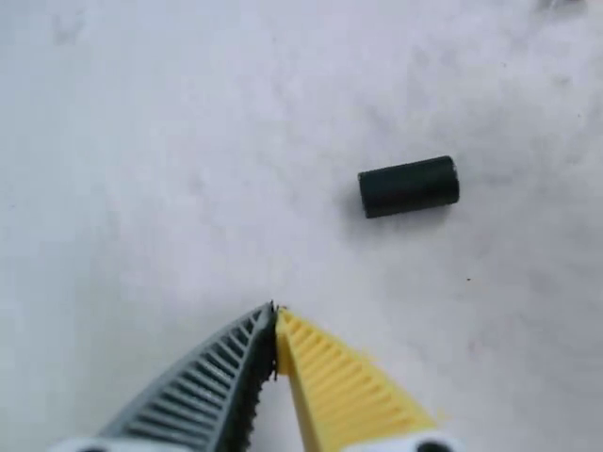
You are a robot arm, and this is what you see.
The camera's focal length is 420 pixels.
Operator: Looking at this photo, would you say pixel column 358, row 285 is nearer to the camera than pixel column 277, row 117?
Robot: Yes
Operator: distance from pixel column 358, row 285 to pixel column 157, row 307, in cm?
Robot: Roughly 8.0 cm
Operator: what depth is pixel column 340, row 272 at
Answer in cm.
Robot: Roughly 15.7 cm
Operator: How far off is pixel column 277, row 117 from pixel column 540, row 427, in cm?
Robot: Roughly 14.7 cm
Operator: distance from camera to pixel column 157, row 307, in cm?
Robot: Roughly 16.9 cm
